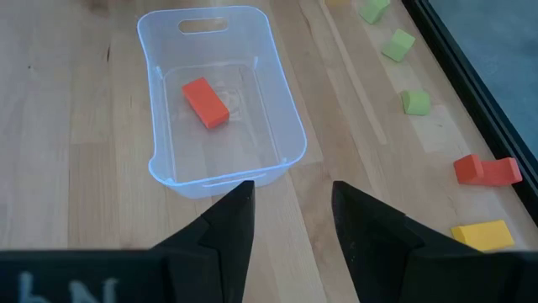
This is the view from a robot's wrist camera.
Q: From what you can see on screen, is the small yellow block at x=486, y=236 up or down from the red block at x=496, y=172?
[1] up
[2] down
A: 2
Q: Is the tool center point of the end effector to the right of the red block at x=496, y=172?
[1] Yes
[2] No
A: 2
Q: With the gripper not moving, is it right or left that the small yellow block at x=486, y=236 must go in the image to align with it?
[1] left
[2] right
A: 1
